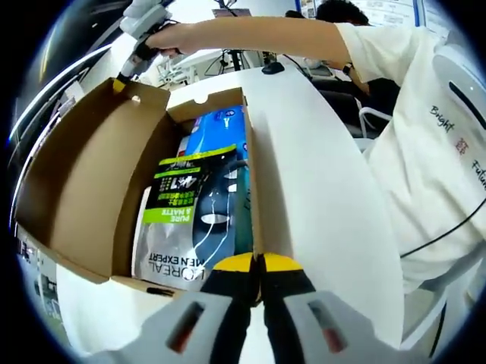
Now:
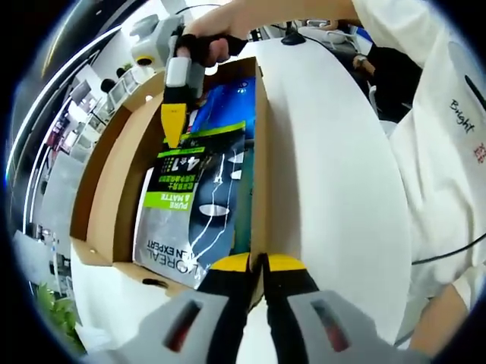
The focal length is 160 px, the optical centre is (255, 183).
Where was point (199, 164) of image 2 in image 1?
[197, 182]
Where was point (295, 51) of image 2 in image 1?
[275, 80]
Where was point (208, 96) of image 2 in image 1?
[199, 123]
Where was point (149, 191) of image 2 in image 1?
[148, 208]
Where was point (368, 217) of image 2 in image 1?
[351, 218]
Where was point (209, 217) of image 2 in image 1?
[211, 225]
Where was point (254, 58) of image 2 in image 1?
[240, 89]
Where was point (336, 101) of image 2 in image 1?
[312, 123]
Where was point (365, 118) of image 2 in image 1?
[339, 135]
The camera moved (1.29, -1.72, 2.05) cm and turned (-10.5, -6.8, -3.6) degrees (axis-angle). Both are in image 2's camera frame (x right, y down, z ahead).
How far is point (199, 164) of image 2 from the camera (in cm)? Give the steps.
In image 1: (197, 182)
Lens distortion: small
Without the rotation = (197, 182) rotated by (10.5, 6.8, 3.6) degrees = (218, 150)
Shift in x = 218 − 199 = 19 px
Pixels from centre = 218 − 255 = -37 px
Depth = (focal length × move right − pixels from centre × move ahead) / shift = (160 × 1.29 − (-37) × 2.05) / 19 = (206.4 − (-75.85)) / 19 = 282.25 / 19 = 14.9 cm
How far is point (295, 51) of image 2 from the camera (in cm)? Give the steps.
In image 1: (275, 80)
Lens distortion: too large to triangulate
Estimated depth ≈ 34.4 cm
